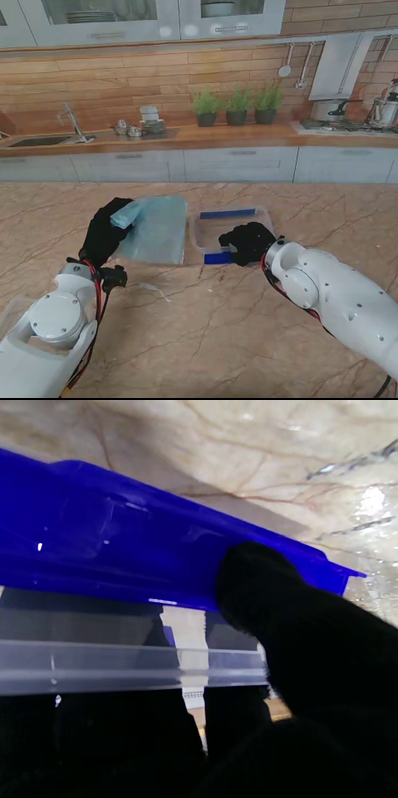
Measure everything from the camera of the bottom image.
Measured from the camera, the surface at (82, 450) is 9 cm away.
From the camera's viewpoint, the farther of the surface at (379, 433) and the surface at (245, 510) is the surface at (245, 510).
Relative to the camera, the surface at (8, 429) sits at a depth of 8 cm.
The surface at (228, 450) appears at a camera distance of 10 cm.
